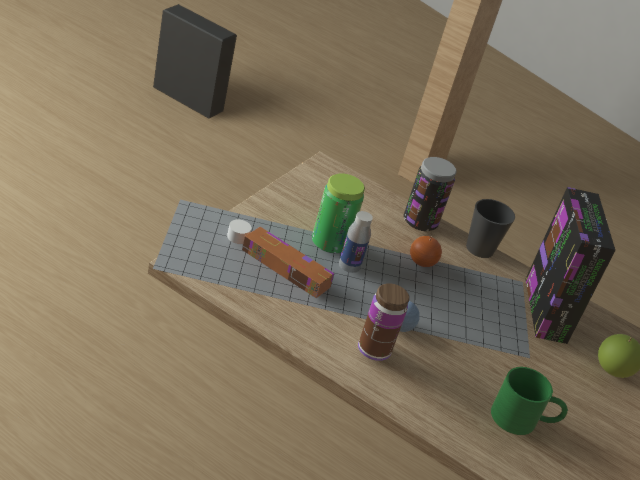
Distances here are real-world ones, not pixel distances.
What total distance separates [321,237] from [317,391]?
0.717m

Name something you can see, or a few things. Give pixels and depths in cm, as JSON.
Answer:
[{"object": "box", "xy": [569, 265], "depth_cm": 170.5}]

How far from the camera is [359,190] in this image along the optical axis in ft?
5.918

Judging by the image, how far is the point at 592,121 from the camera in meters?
3.965

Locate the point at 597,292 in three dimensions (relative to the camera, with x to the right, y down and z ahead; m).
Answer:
(0.869, 0.164, 3.047)

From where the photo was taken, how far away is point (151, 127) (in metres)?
3.234

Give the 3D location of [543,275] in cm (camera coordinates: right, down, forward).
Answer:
(42.1, 6.7, 183.4)

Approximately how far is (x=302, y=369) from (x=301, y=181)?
0.529 metres

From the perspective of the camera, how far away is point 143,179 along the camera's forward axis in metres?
2.998

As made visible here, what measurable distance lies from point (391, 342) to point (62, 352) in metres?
1.055

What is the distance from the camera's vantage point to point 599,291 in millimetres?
3054

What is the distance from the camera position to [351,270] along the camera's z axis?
1.835 meters

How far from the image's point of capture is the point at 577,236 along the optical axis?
1.695 m

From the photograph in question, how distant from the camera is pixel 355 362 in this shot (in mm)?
1652

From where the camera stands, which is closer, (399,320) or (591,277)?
(399,320)

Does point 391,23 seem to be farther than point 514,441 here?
Yes

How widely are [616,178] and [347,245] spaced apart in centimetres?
212.7

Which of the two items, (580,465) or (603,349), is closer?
(580,465)
